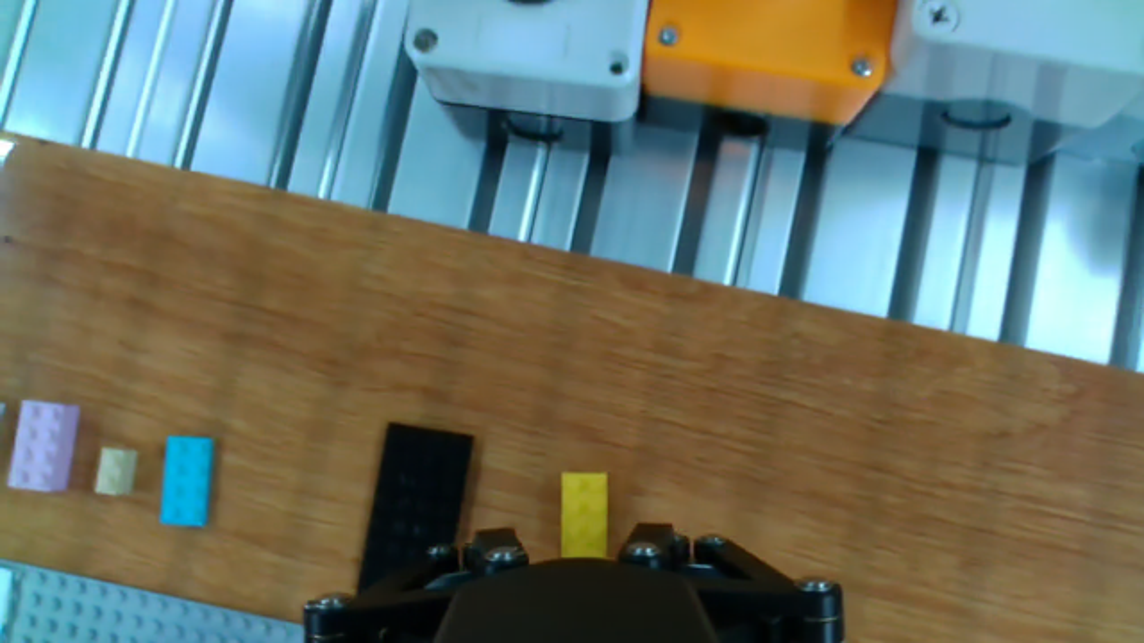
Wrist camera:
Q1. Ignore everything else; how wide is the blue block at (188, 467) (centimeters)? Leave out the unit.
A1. 1.7

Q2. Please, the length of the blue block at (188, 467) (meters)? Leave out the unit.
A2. 0.032

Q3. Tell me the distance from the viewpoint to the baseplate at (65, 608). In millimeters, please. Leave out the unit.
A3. 298

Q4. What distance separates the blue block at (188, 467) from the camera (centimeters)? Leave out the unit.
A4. 29.9

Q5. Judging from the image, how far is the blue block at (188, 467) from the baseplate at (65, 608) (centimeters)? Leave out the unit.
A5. 7.0

